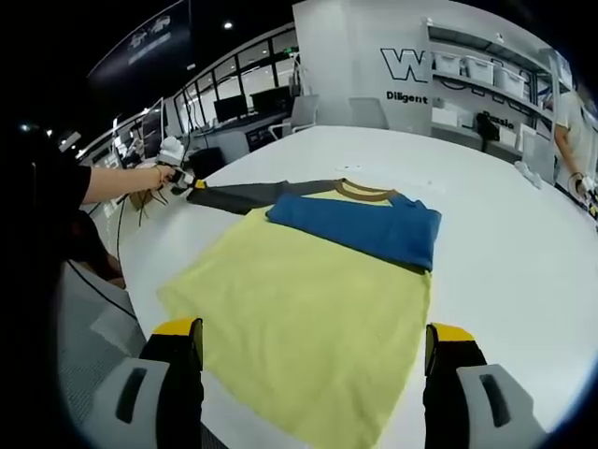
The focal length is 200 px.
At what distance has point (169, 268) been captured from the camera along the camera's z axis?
0.300m

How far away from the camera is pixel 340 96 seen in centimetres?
207.9

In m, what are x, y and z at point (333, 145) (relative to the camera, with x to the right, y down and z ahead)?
(0.090, -0.345, 0.704)

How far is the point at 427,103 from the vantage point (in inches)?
66.48

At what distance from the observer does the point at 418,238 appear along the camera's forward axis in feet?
0.875

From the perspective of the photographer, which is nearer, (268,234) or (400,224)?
(400,224)

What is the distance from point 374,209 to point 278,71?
385.0cm

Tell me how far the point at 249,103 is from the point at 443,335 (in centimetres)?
455.3

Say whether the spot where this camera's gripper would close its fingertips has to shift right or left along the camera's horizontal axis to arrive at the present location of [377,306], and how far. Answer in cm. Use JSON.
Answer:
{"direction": "right", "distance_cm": 6.8}

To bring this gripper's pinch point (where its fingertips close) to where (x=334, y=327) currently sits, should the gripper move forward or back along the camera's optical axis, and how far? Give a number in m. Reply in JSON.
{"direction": "forward", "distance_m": 0.070}

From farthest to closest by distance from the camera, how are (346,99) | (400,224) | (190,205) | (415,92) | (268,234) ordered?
(346,99), (415,92), (190,205), (268,234), (400,224)

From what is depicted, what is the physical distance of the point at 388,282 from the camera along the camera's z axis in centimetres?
23.1

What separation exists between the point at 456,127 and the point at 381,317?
6.583 ft

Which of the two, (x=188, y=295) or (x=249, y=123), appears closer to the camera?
(x=188, y=295)

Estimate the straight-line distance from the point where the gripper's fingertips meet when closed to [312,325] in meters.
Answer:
0.089

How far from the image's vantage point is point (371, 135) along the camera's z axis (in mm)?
798

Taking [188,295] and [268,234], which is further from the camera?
[268,234]

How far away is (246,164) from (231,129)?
173.5 cm

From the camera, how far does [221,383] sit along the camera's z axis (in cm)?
15.4

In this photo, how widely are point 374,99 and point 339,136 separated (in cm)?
140.6

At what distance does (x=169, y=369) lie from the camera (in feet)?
0.168

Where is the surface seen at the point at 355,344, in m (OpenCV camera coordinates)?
(0.048, 0.115, 0.180)

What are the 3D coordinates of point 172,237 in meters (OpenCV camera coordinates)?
(-0.321, 0.006, 0.380)

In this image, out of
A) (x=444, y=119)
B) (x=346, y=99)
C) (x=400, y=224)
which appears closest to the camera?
(x=400, y=224)

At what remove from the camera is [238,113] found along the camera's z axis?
243.5 centimetres

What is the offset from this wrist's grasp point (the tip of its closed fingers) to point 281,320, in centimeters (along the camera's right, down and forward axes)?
(-4.4, 4.4, 8.5)

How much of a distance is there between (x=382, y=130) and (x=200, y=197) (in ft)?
2.941
